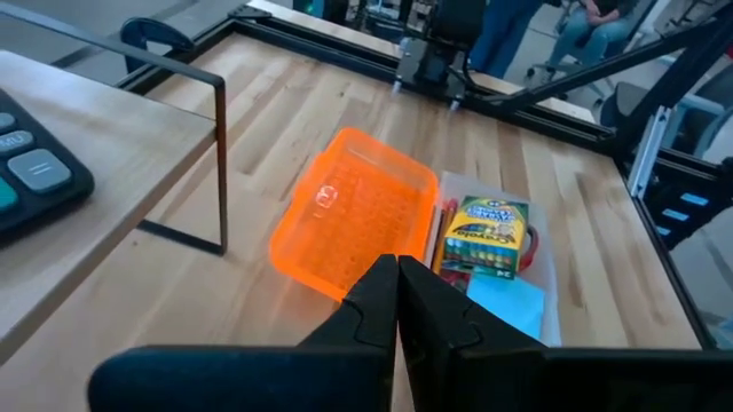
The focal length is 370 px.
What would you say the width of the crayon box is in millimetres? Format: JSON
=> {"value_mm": 71}
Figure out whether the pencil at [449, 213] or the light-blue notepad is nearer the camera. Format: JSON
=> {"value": "light-blue notepad"}
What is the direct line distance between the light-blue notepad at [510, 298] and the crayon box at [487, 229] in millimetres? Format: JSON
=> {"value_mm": 71}
